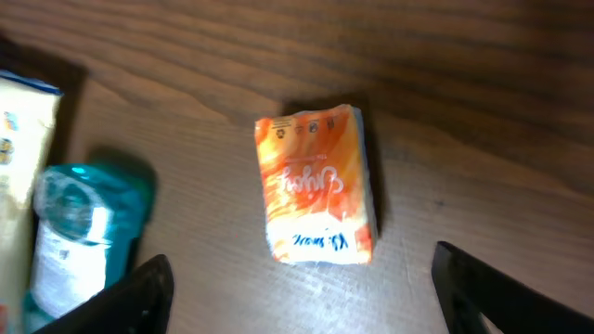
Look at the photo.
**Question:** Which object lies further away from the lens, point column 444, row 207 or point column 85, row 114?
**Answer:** Point column 85, row 114

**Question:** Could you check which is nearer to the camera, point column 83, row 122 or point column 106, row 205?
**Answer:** Point column 106, row 205

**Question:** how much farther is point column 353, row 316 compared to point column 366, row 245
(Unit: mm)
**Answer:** 33 mm

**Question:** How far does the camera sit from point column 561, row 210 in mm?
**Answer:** 132 mm

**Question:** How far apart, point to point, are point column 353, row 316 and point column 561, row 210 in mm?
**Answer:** 113 mm

